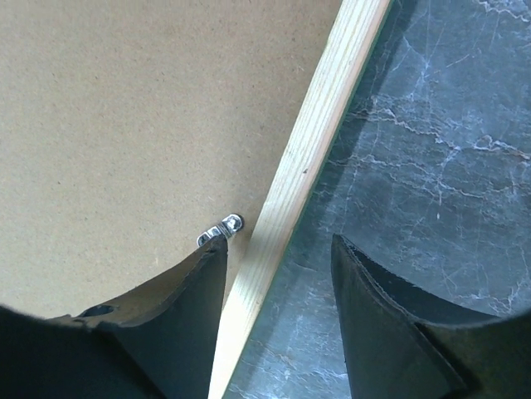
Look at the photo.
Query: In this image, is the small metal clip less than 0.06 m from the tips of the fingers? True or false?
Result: true
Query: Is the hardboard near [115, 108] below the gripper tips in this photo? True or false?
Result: False.
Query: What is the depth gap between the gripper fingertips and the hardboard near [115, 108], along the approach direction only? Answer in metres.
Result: 0.054 m or so.
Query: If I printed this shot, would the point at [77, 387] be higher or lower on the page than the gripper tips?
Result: The point at [77, 387] is lower in the shot.
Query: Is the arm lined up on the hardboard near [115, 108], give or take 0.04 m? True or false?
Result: false
